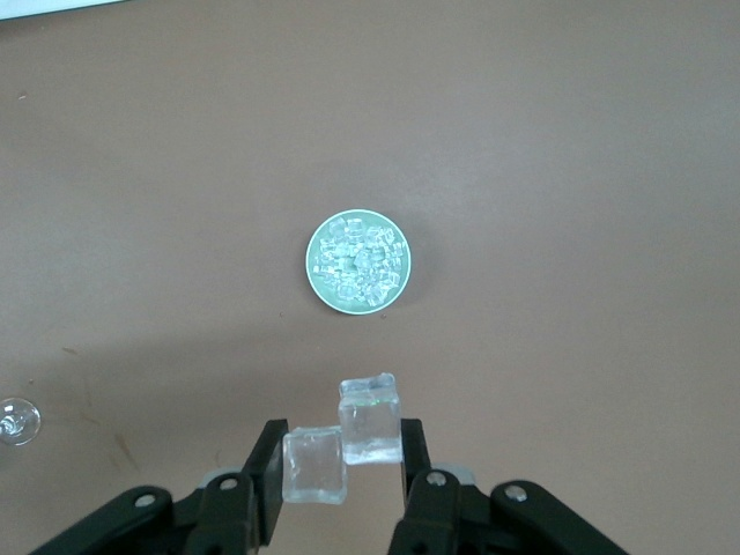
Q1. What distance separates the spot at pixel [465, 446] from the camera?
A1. 64.8 cm

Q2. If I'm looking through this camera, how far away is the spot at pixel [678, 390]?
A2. 64.3 cm

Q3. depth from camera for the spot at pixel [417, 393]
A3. 64.2 cm

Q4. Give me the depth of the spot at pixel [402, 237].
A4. 58.5 cm

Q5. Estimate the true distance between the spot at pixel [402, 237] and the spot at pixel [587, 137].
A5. 29.7 cm

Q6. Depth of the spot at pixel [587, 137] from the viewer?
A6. 61.5 cm

